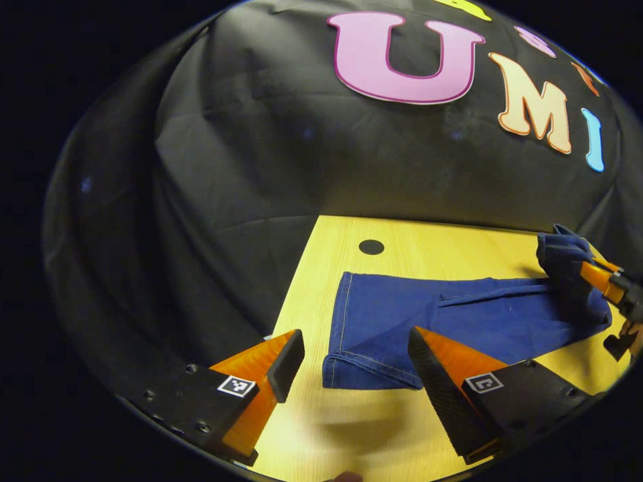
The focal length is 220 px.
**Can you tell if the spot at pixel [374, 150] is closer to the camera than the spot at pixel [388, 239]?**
yes

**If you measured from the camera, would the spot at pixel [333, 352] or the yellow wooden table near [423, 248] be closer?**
spot at pixel [333, 352]

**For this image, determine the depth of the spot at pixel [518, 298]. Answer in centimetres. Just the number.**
26.2

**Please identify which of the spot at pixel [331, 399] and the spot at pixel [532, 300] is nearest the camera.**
spot at pixel [331, 399]

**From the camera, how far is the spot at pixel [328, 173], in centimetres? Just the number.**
46.5

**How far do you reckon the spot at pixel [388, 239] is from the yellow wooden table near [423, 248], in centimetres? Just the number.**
8.3

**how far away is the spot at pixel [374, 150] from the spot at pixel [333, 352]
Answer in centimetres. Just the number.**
42.8

